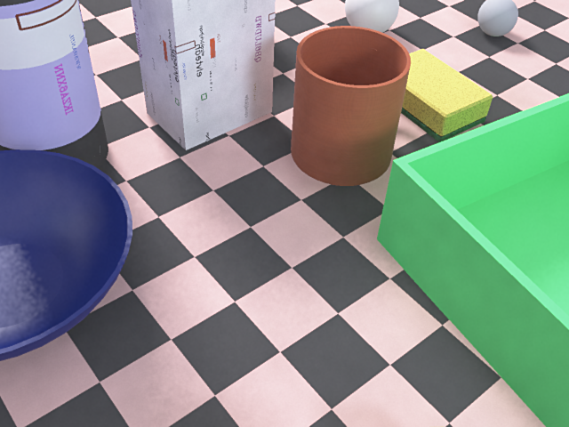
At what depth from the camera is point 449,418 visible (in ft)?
1.261

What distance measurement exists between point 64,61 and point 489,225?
337mm

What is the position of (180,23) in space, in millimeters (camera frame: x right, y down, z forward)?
(-76, -138, 468)

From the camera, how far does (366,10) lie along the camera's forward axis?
659 millimetres

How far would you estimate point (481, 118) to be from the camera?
59.0cm

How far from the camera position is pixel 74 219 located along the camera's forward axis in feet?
1.537

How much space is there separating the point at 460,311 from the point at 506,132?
14.3cm

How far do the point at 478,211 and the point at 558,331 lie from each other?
176 mm

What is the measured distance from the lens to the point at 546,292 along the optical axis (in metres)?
0.452

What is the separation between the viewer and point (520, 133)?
482 mm

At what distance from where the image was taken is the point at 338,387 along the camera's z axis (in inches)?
15.61

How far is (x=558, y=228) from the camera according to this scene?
0.497 metres

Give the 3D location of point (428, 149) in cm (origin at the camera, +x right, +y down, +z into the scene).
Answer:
(10.0, -4.5, 43.9)

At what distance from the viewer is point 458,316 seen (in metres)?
0.424

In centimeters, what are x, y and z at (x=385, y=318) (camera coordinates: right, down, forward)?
(6.9, 7.2, 43.4)

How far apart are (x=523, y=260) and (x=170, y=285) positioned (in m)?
0.259
